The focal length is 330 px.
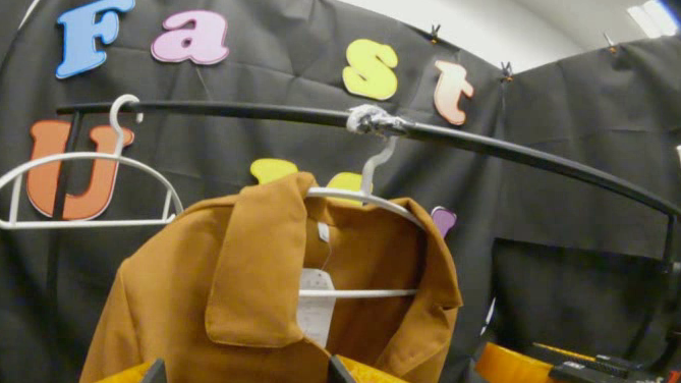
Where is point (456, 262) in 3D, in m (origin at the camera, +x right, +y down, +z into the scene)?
(0.374, 0.234, 0.957)

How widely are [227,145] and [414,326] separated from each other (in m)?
0.634

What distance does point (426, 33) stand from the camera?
1.013 meters

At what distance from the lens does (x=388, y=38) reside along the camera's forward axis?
3.113 feet

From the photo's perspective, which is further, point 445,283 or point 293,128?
point 293,128

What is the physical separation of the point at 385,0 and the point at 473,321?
1.287 meters

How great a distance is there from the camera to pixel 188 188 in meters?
0.708

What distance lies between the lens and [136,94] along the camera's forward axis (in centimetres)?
68.1

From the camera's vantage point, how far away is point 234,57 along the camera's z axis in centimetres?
77.5

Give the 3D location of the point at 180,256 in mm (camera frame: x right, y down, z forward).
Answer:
(-96, 45, 177)

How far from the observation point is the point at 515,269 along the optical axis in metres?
0.963

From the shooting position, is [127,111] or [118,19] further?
[118,19]

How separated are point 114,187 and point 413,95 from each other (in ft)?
2.925

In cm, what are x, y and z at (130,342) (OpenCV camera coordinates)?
(-11.9, 10.2, 14.3)

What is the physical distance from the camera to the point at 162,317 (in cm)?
15.8

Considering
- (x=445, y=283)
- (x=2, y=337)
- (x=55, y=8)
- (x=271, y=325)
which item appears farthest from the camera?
(x=55, y=8)

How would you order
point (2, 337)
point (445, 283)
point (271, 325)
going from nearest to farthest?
1. point (271, 325)
2. point (445, 283)
3. point (2, 337)

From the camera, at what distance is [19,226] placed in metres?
0.179

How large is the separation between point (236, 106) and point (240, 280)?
7.70 inches

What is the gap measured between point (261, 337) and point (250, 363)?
41 mm

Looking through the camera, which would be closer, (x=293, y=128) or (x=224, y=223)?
(x=224, y=223)

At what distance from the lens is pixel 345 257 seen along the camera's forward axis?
29.5 centimetres

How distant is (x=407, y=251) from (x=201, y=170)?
1.910 ft
